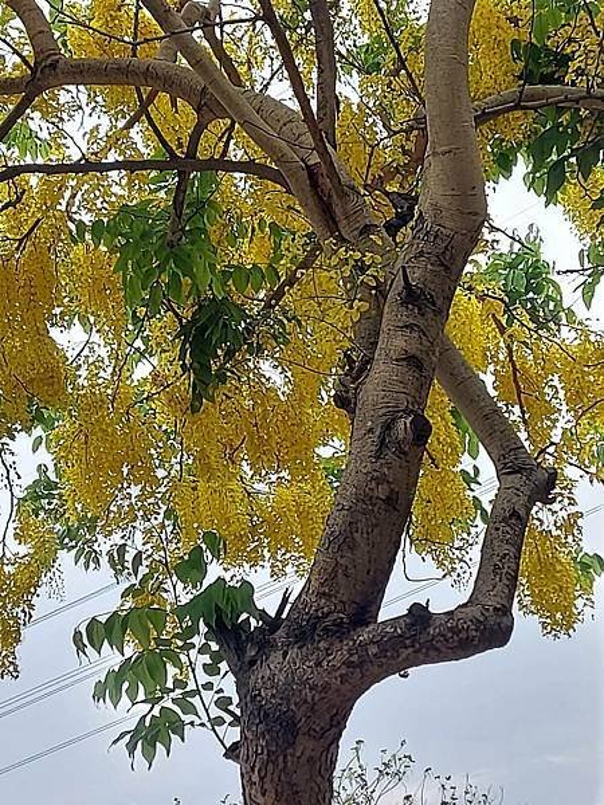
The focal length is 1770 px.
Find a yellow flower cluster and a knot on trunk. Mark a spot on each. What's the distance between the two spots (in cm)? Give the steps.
Yellow flower cluster: at (102, 447), depth ≈ 482.0 cm
Knot on trunk: at (406, 432), depth ≈ 336.6 cm
Difference in the image plane ≈ 74.4 cm
Depth difference = 482.0 − 336.6 = 145.4 cm
Straight-line distance = √(difference in the image plane² + depth difference²) = √(74.4² + 145.4²) = 163.3 cm
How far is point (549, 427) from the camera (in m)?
5.021
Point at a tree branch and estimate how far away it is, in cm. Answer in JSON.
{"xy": [509, 475], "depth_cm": 379.0}
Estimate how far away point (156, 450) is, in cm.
501.8
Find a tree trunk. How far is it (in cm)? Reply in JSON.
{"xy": [290, 766], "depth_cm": 318.1}
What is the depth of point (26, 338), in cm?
459.9
